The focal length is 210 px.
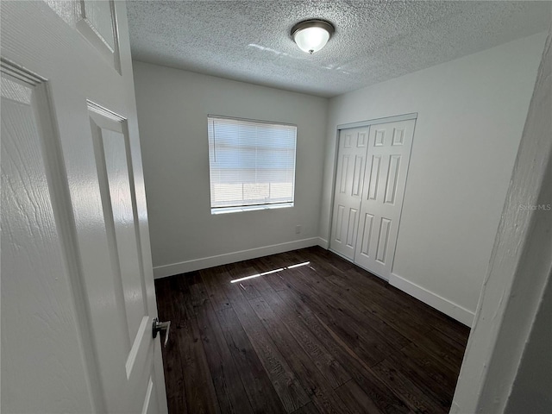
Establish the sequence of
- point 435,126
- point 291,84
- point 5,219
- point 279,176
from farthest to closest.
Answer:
point 279,176 → point 291,84 → point 435,126 → point 5,219

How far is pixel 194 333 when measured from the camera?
1.81m

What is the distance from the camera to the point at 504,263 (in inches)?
13.1

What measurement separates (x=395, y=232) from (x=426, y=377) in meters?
1.42

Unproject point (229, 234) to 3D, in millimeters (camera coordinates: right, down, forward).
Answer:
(-649, 382, 2936)

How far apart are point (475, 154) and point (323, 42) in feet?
5.28

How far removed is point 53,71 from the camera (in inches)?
11.3

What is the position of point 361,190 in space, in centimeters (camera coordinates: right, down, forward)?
(119, -23, 290)

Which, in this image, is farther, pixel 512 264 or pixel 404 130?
pixel 404 130

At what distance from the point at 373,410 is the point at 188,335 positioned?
1.44m

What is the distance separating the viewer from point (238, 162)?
278cm

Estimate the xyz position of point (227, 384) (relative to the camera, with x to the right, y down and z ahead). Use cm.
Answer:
(-33, 120, 141)

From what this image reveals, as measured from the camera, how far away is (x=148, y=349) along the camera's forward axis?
0.70m

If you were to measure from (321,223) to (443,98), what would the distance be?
2.25m

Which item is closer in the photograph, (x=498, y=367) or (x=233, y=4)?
(x=498, y=367)

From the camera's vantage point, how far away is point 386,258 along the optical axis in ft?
8.61

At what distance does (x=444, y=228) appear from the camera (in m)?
2.07

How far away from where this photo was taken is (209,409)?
4.16 feet

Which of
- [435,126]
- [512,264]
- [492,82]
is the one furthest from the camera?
[435,126]

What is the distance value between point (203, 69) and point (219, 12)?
3.28 ft

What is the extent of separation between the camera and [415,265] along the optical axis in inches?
91.5

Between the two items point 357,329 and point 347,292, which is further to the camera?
point 347,292

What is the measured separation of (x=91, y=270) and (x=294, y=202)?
302 centimetres
